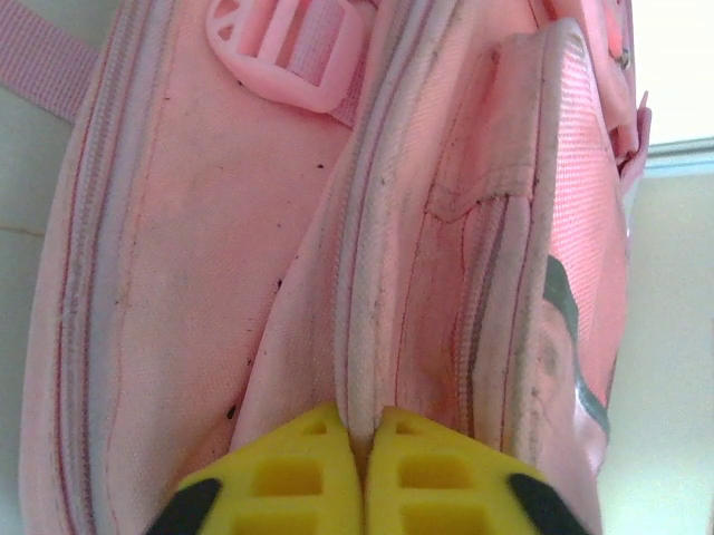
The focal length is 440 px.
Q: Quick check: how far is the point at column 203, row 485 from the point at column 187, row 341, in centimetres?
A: 3.6 centimetres
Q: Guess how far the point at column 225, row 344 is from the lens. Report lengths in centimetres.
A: 9.5 centimetres
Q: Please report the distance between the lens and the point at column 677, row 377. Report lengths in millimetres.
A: 609 millimetres
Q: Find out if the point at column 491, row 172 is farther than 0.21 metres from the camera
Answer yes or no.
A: No
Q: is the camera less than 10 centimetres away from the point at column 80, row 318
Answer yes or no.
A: Yes
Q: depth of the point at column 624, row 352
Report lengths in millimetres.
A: 656 millimetres
